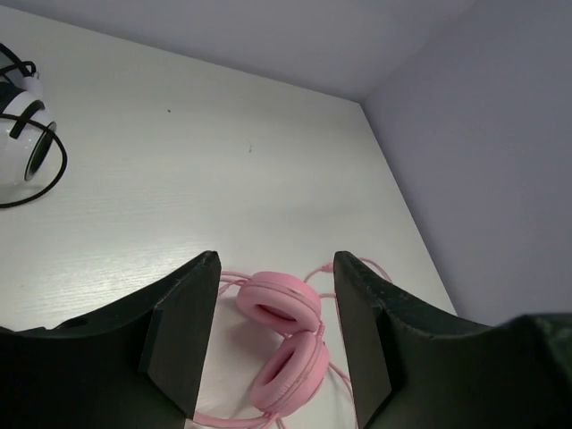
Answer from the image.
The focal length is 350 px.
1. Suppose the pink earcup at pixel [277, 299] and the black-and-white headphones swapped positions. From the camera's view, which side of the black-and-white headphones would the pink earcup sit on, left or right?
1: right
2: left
2
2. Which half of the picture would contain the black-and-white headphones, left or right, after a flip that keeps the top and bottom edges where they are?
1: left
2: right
2
